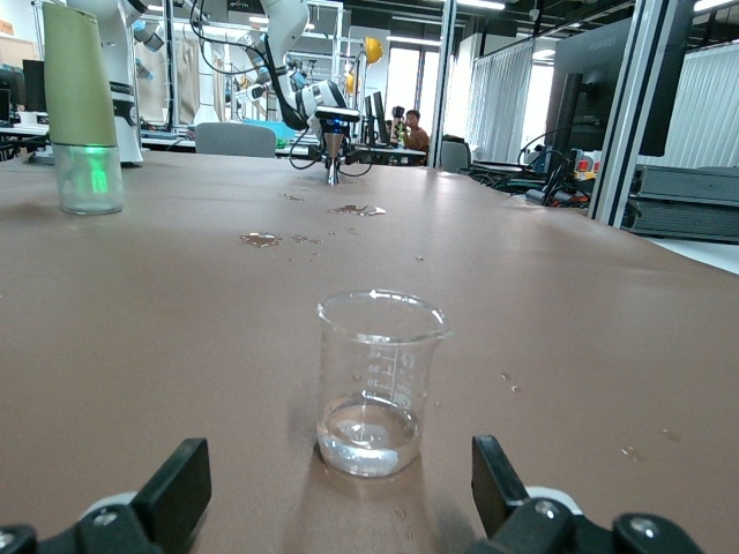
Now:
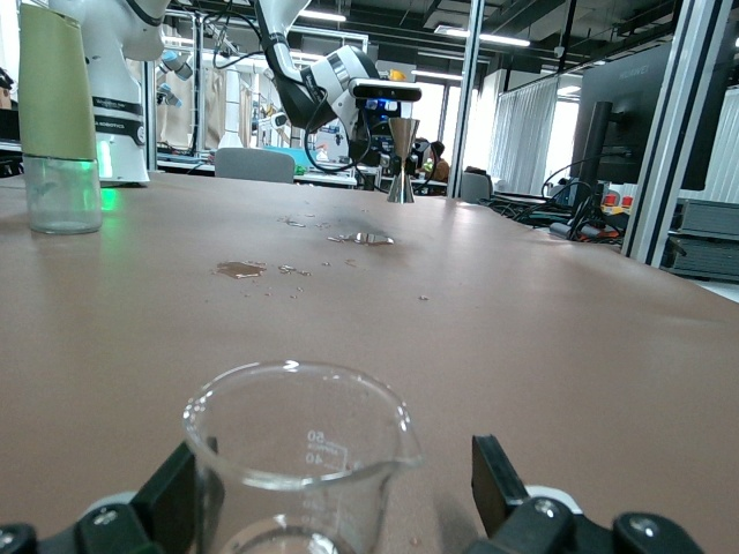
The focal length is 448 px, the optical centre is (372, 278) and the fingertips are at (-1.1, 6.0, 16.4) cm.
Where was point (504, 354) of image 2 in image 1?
[490, 299]
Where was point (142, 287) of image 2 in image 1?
[186, 257]
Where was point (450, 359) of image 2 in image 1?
[448, 303]
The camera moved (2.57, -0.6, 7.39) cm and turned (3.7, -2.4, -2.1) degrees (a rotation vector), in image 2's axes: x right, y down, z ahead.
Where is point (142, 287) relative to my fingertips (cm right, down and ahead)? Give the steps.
Match in image 1: (186, 257)
Lens distortion: small
Without the rotation = (186, 257) rotated by (-3.7, 2.4, 2.1) degrees = (208, 280)
Parallax in x = 208 - 142 = 66 px
Pixels from centre = 208 - 372 = -164 px
Depth = (focal length * move right - pixels from centre * move ahead) / parallax = (448 * 2.57 - (-164) * 7.39) / 66 = (1151.36 - (-1211.96)) / 66 = 2363.32 / 66 = 35.8 cm
Right of the camera = (x - centre x) * depth / focal length = (142 - 372) * 35.8 / 448 = -18.4 cm
Down from the camera = (y - centre y) * depth / focal length = (287 - 278) * 35.8 / 448 = 0.7 cm
From the fingertips = (right, down, depth) - fingertips = (-18.4, 0.7, 35.8) - (-1.1, 6.0, 16.4) = (-17.3, -5.3, 19.4) cm
Would closing now pinch that exact spot? no
